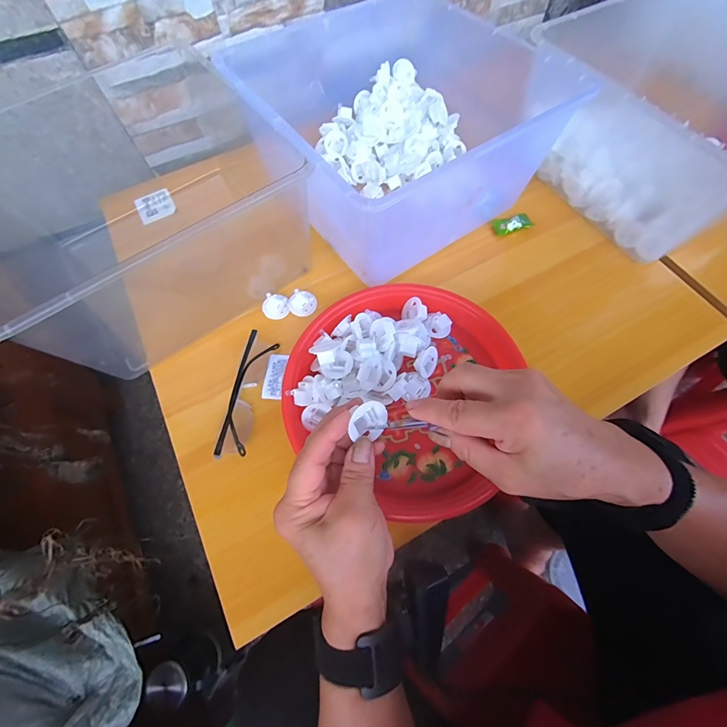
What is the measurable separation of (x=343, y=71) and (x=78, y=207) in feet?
1.56

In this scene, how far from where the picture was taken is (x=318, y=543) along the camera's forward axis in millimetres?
212

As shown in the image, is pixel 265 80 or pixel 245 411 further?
pixel 265 80

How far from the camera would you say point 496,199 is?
452 millimetres

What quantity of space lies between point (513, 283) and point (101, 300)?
58.1 centimetres

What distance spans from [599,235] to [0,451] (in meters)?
0.81

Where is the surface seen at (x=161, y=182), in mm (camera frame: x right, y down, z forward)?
(-329, -295, 567)

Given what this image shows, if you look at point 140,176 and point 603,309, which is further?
point 140,176

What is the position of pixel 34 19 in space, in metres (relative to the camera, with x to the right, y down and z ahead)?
(-0.367, -0.383, 0.387)

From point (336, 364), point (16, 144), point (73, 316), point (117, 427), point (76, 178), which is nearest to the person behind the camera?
point (336, 364)

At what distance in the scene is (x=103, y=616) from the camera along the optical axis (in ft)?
1.39

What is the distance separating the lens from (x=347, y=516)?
0.700 ft

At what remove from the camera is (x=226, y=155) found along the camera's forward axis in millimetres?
508

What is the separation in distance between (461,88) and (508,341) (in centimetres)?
46.4

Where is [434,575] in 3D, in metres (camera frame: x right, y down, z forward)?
(0.054, 0.160, 0.262)

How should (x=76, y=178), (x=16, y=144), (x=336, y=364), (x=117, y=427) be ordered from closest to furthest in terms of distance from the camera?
1. (x=336, y=364)
2. (x=16, y=144)
3. (x=76, y=178)
4. (x=117, y=427)

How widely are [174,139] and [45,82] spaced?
5.82 inches

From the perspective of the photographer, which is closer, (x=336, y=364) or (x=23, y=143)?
(x=336, y=364)

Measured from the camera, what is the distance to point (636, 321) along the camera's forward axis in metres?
0.48

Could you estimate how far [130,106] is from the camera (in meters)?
0.48

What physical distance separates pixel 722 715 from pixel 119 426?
39.17 inches

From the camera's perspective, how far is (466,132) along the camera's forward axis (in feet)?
2.00

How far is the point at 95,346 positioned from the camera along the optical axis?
1.291ft
